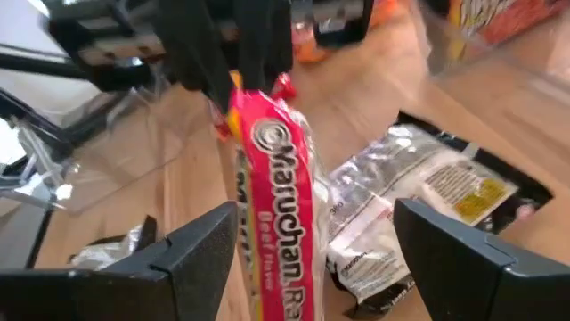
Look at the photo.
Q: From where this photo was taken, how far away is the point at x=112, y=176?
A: around 45.7 cm
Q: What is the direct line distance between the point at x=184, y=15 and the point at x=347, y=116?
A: around 21.1 cm
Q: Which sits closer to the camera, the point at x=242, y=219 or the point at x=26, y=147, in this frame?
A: the point at x=242, y=219
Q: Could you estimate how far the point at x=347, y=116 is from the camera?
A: around 31.7 cm
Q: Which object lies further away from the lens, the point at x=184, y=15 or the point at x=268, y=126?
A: the point at x=184, y=15
